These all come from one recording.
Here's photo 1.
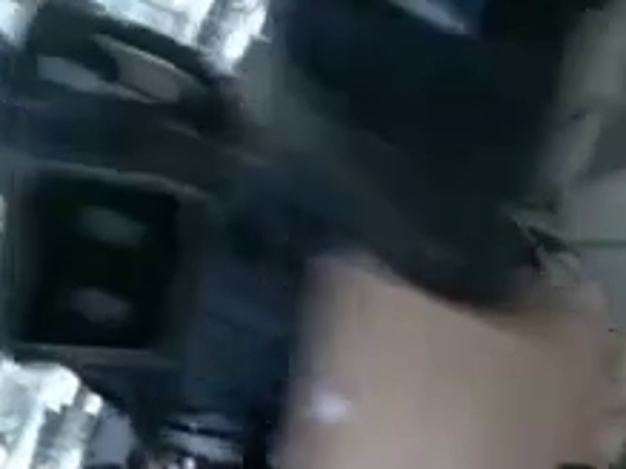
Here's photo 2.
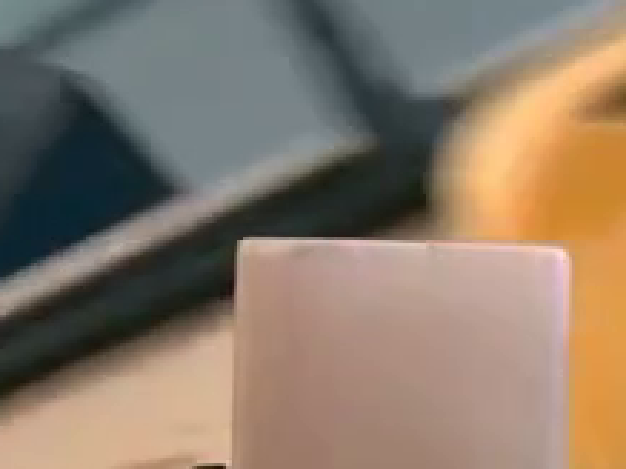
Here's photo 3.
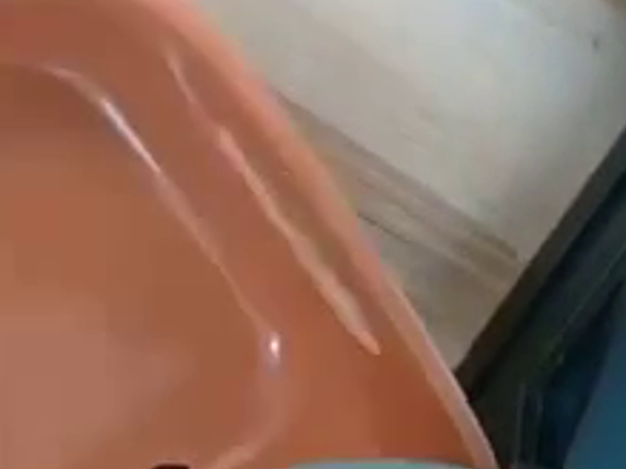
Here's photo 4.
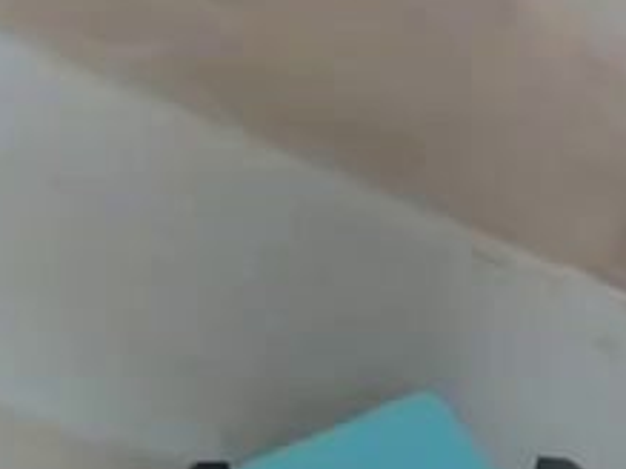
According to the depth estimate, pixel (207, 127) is 11.1 cm from the camera.
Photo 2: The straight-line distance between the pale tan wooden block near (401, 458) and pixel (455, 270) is 1.7 cm.
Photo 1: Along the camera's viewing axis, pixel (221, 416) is 20.7 cm out.
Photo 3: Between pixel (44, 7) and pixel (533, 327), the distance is 9.1 cm.
